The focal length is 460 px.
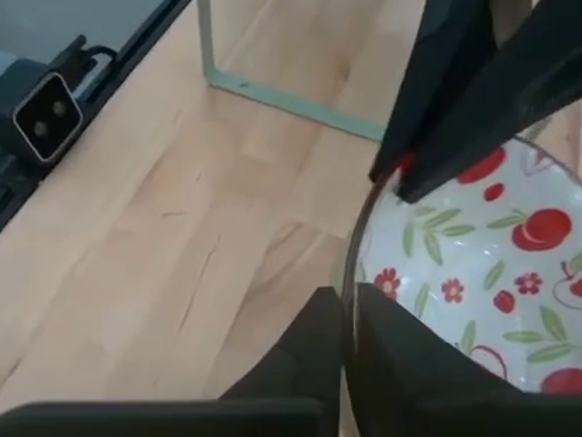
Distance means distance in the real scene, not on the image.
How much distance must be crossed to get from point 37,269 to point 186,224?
8.9 cm

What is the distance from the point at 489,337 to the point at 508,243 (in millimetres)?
32

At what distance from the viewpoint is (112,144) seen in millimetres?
316

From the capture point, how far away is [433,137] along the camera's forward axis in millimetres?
118

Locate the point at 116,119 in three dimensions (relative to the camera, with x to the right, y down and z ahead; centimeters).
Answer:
(-12.4, -7.0, 32.8)

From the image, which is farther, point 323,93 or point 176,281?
point 323,93

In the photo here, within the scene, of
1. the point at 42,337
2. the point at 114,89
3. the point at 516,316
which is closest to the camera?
the point at 516,316

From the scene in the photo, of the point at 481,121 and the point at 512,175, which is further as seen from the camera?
the point at 512,175

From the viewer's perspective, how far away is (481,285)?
0.147 meters

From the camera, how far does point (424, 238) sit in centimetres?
14.1

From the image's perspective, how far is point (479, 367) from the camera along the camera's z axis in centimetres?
6.7

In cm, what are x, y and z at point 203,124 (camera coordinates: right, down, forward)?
(-6.2, -6.7, 33.1)

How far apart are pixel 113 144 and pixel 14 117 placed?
0.066m

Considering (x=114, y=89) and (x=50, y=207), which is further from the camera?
(x=114, y=89)

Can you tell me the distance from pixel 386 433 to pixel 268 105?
29.8cm

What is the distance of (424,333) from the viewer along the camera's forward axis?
7.8 centimetres

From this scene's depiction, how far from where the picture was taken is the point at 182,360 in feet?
0.814

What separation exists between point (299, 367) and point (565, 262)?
0.120m

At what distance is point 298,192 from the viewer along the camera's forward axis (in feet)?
1.009

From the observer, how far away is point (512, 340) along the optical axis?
0.474 ft

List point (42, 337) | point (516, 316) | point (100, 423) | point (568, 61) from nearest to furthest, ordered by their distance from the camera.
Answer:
point (100, 423) < point (568, 61) < point (516, 316) < point (42, 337)

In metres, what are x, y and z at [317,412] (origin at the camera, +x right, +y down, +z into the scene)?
(0.002, 0.015, 0.035)

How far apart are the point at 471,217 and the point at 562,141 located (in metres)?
0.258
